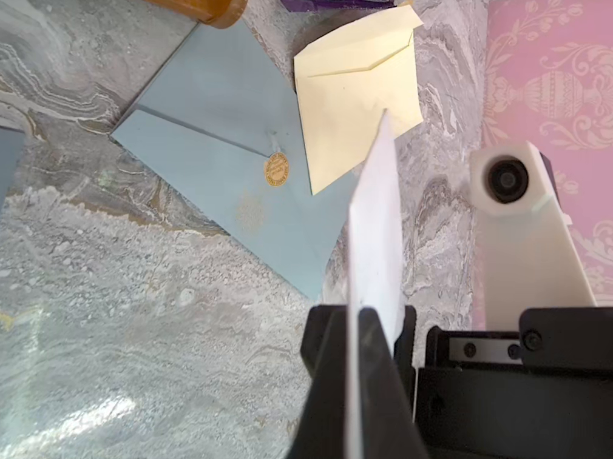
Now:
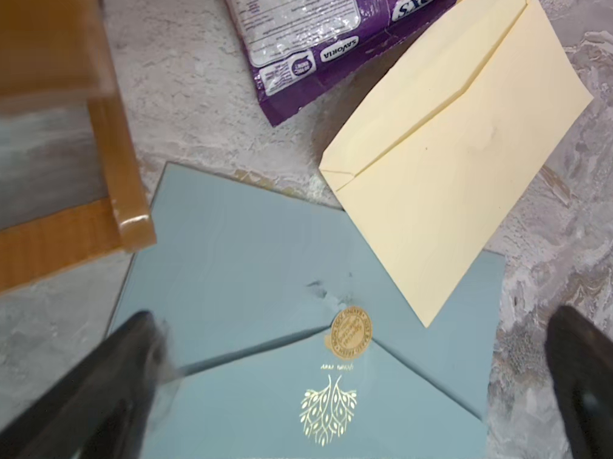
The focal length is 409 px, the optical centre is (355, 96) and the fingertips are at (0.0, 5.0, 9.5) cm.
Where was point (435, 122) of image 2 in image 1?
[353, 76]
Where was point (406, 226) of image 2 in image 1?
[321, 126]
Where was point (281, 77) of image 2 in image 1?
out of view
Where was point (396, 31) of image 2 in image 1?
[360, 5]
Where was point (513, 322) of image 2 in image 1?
[350, 229]
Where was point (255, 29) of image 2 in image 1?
out of view
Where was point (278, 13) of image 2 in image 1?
out of view
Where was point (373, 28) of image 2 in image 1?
out of view
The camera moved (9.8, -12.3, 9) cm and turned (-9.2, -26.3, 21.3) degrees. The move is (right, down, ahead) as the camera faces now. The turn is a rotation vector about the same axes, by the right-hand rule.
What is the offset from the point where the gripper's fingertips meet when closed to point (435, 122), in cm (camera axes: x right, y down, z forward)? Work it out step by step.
Same point in image 1: (353, 76)
Lens distortion: small
Corrected for the turn = (353, 76) rotated by (9.2, 26.3, -21.3) degrees = (530, -32)
Disparity in y = -32 - 122 = -154 px
Pixels from centre = -32 - 96 = -128 px
Depth = (focal length * move down - pixels from centre * move ahead) / disparity = (409 * (-12.3) - (-128) * 9) / (-154) = (-5030.7 - (-1152)) / (-154) = -3878.7 / (-154) = 25.2 cm
Right of the camera = (x - centre x) * depth / focal length = (435 - 355) * 25.2 / 409 = 4.9 cm
Down from the camera = (y - centre y) * depth / focal length = (122 - 96) * 25.2 / 409 = 1.6 cm
From the fingertips = (right, down, depth) - fingertips = (4.9, 1.6, 25.2) - (0.0, 5.0, 9.5) = (4.9, -3.4, 15.7) cm
Would the fingertips close on that exact spot? no
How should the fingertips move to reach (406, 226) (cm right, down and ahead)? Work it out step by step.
Same point in image 1: (321, 126)
Lens distortion: small
Corrected for the turn = (321, 126) rotated by (9.2, 26.3, -21.3) degrees = (514, 34)
Disparity in y = 34 - 226 = -192 px
Pixels from centre = 34 - 96 = -62 px
Depth = (focal length * move down - pixels from centre * move ahead) / disparity = (409 * (-12.3) - (-62) * 9) / (-192) = (-5030.7 - (-558)) / (-192) = -4472.7 / (-192) = 23.3 cm
Right of the camera: about 2.9 cm
Down from the camera: about 7.0 cm
From the fingertips = (right, down, depth) - fingertips = (2.9, 7.0, 23.3) - (0.0, 5.0, 9.5) = (2.9, 2.0, 13.8) cm
Would the fingertips close on that exact spot? no
